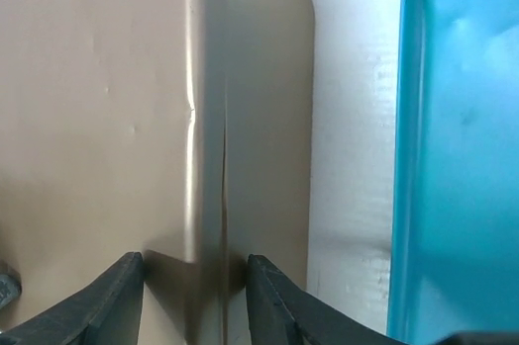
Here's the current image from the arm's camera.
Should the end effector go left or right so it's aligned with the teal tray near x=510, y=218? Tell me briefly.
Should be right.
